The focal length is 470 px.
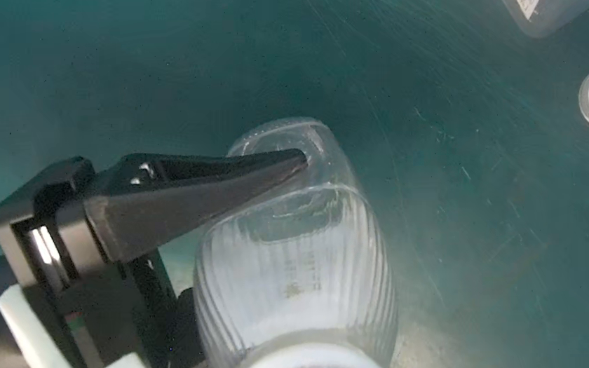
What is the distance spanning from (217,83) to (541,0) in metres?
0.23

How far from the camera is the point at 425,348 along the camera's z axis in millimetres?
325

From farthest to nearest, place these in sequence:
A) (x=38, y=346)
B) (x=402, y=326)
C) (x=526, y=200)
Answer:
(x=402, y=326) > (x=526, y=200) > (x=38, y=346)

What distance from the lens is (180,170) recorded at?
18.6 cm

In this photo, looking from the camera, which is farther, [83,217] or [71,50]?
[71,50]

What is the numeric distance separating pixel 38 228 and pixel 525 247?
0.930ft

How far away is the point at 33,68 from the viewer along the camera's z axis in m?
0.42

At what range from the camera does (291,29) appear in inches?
14.15

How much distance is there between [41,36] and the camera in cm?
42.2

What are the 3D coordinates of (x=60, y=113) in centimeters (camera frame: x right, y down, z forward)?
(-19.6, -5.5, 41.4)

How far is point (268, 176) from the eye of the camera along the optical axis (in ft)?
0.59

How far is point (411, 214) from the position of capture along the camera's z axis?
1.083 ft

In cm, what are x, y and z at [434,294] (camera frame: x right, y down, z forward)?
(9.9, 7.2, 32.4)

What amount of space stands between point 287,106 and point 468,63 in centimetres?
13.3

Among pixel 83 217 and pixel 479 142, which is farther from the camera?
pixel 479 142

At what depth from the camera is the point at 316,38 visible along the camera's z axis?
35.4 cm

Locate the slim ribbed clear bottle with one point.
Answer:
(298,263)

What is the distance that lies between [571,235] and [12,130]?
1.482 feet
